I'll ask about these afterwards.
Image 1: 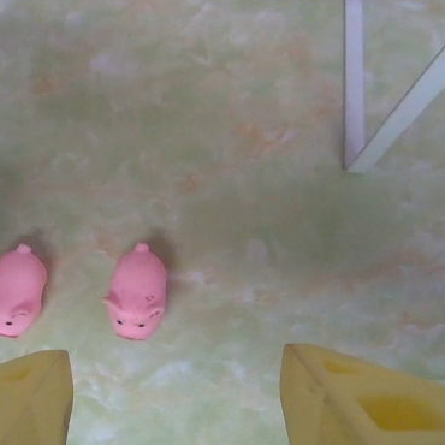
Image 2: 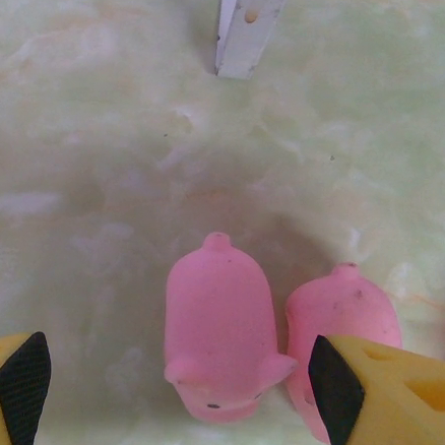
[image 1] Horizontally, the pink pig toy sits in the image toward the left.
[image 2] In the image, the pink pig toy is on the right.
